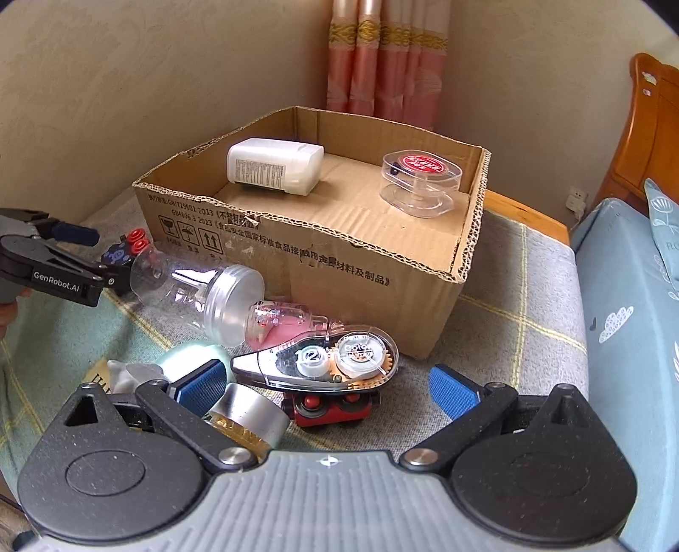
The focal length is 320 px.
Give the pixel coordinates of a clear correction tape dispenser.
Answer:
(323, 361)

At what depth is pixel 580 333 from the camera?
22.4cm

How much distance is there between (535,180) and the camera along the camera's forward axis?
105.6 centimetres

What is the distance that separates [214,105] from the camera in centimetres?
44.2

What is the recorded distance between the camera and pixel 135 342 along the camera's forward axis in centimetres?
20.6

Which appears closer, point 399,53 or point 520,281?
point 520,281

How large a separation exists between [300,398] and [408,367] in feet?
0.273

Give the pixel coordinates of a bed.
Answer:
(628,306)

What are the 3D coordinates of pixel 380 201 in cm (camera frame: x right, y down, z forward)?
(5.2, -9.2, 31.1)

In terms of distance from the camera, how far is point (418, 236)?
26.0 centimetres

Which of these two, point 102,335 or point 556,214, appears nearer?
point 102,335

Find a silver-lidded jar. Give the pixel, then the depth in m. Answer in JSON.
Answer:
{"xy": [251, 418], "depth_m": 0.140}

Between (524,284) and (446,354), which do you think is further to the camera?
(524,284)

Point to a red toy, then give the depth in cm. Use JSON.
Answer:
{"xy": [331, 410], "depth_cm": 15.5}

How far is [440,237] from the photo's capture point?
26.1 centimetres

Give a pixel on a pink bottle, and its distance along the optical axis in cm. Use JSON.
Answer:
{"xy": [284, 325], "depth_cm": 19.3}

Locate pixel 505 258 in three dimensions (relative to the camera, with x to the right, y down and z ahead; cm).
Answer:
(17.8, -3.4, 28.5)

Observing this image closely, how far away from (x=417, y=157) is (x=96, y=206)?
41.2 centimetres

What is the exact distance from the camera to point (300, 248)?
176 mm

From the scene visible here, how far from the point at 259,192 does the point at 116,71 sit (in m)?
0.278

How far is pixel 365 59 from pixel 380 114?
0.166m

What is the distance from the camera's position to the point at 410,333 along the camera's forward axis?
0.182 meters
